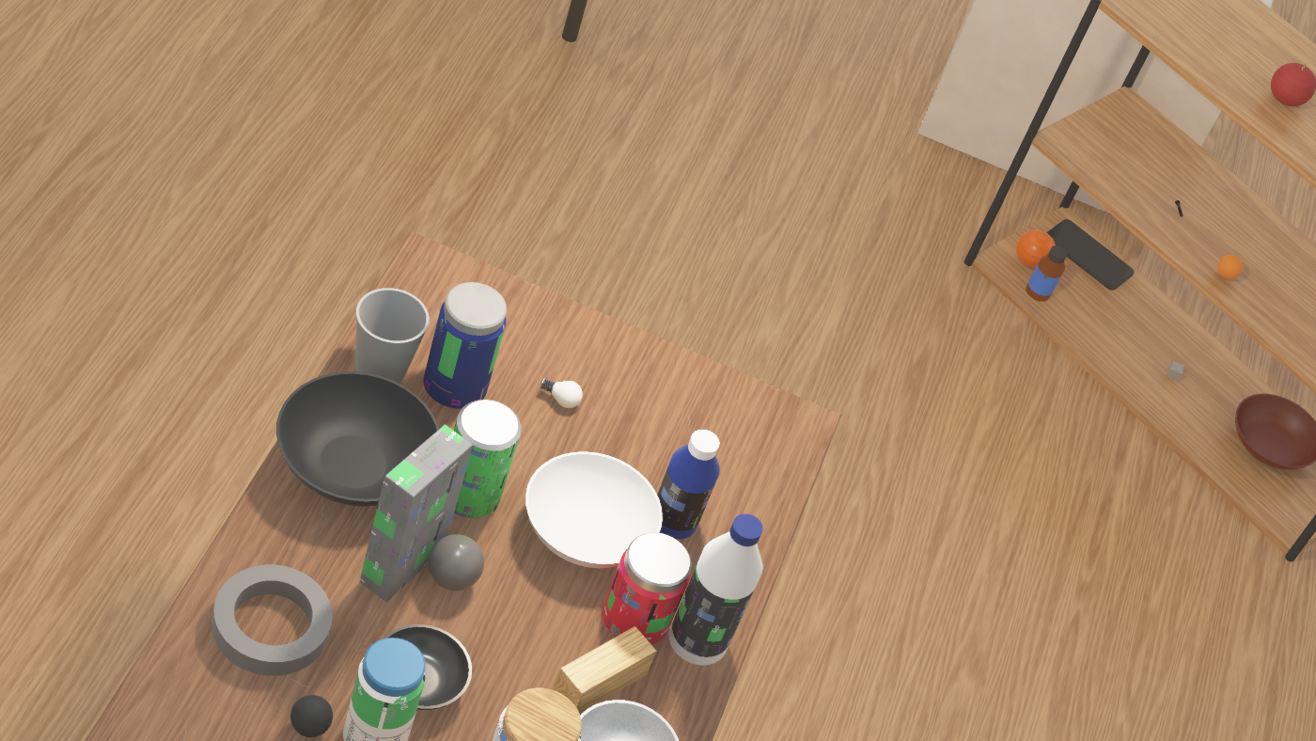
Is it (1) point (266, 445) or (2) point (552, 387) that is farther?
(1) point (266, 445)

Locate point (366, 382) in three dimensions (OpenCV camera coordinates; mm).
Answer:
(-308, 12, 2429)

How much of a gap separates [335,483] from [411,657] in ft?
1.07

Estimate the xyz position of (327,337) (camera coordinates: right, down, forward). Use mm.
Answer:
(-514, -52, 3576)

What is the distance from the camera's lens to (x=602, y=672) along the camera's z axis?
2.25 metres

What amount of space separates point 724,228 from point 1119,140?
2.230 feet

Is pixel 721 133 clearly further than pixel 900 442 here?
Yes

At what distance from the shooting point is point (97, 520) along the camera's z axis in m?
3.25

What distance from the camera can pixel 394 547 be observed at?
88.17 inches

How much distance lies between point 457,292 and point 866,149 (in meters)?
1.88

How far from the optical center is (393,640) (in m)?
2.12

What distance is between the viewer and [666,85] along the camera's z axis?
4.15 metres

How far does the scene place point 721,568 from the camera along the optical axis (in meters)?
2.24

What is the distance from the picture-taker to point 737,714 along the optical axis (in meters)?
3.30

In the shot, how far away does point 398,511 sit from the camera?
2201mm

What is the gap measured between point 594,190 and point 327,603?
5.810 ft

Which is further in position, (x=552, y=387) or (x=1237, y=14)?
(x=1237, y=14)
